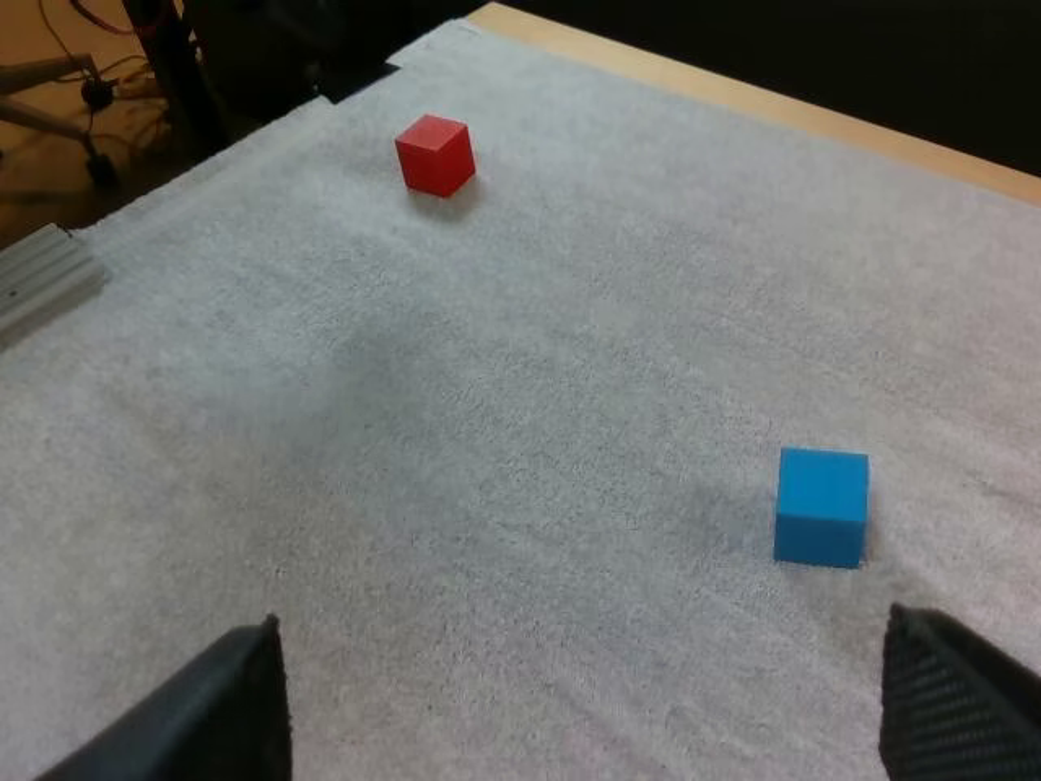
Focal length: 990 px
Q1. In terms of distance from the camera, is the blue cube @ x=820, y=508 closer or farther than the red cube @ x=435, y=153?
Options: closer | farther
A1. closer

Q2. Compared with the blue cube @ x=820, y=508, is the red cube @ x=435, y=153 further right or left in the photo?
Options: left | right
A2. left

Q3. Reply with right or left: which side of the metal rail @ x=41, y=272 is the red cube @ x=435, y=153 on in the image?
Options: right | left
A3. right

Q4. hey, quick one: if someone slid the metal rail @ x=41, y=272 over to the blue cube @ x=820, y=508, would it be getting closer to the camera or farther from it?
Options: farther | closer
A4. closer

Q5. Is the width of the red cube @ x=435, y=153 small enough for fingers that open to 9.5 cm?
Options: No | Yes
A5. Yes

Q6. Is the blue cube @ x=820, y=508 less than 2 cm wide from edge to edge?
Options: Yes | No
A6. No

